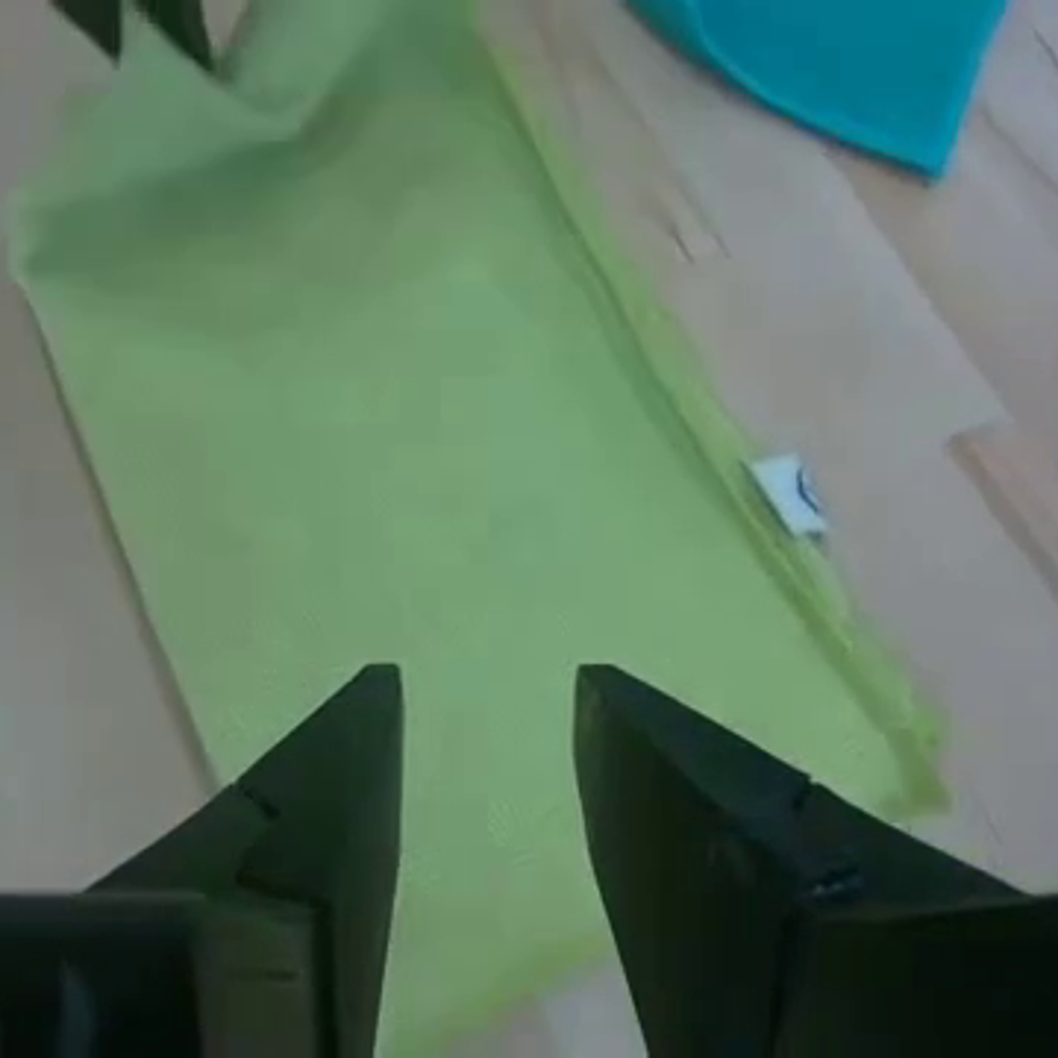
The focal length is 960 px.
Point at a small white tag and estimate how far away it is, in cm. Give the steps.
Location: (783, 474)
Edges: (773, 460), (809, 537)
Size in the image = √((809 − 773)² + (537 − 460)²) = 85 px
Actual size ≈ 2.1 cm
Distance from the camera = focal length × actual size ÷ size in the image = 960 × 2.1 ÷ 85 = 23.7 cm
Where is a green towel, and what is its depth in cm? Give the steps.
Location: (415, 451)
Edges: (159, 636), (675, 330)
Size in the image = √((675 − 159)² + (636 − 330)²) = 600 px
Actual size ≈ 14.9 cm
Distance from the camera = focal length × actual size ÷ size in the image = 960 × 14.9 ÷ 600 = 23.8 cm
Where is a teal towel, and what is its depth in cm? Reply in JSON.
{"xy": [859, 69], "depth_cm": 27.5}
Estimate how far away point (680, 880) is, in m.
0.075
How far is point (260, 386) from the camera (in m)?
0.234
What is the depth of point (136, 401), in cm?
23.1
